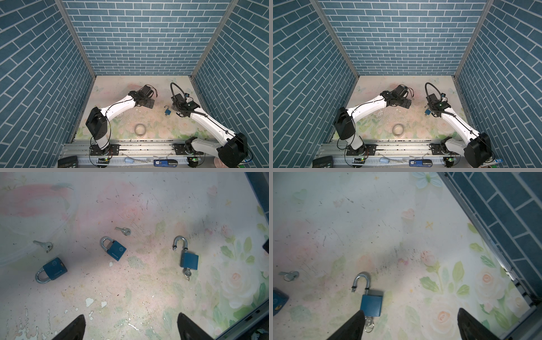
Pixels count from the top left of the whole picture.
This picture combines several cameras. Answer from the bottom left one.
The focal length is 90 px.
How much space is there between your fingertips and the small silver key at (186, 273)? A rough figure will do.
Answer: The small silver key at (186, 273) is located 235 millimeters from the end effector's fingertips.
